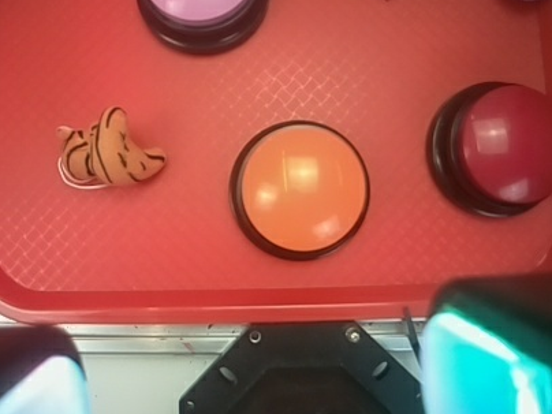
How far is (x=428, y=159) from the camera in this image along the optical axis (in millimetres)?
298

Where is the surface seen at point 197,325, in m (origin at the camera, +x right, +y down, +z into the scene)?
(-0.050, 0.076, 0.289)

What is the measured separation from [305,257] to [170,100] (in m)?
0.135

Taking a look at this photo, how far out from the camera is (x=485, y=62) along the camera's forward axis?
306 mm

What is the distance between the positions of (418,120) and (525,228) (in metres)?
0.102

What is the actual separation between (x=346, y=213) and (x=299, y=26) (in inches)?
5.27

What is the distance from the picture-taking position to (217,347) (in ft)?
0.951

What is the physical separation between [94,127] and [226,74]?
0.093 m

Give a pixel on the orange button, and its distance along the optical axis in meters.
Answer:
(301,190), 0.259 meters

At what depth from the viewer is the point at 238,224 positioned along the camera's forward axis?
0.293 m

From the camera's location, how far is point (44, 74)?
0.289 m

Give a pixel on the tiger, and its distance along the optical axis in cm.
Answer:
(112, 150), 24.5 cm

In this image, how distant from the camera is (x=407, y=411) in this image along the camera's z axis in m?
0.271

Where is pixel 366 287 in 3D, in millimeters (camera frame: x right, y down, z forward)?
(59, 52, 295)

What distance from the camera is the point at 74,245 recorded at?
28.6 cm

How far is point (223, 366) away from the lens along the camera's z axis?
280 mm
